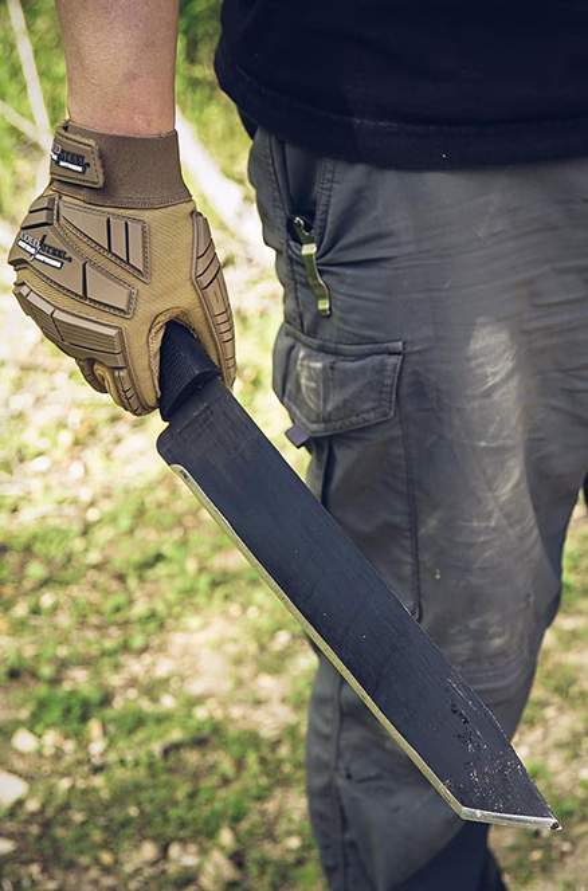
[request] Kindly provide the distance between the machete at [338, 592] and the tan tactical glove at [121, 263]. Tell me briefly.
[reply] Somewhere around 244 mm.
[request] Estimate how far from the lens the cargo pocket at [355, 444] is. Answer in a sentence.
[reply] The cargo pocket at [355, 444] sits about 974 mm away.
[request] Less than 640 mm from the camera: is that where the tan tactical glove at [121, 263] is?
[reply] no
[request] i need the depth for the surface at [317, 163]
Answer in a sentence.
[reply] The surface at [317, 163] sits about 930 mm away.
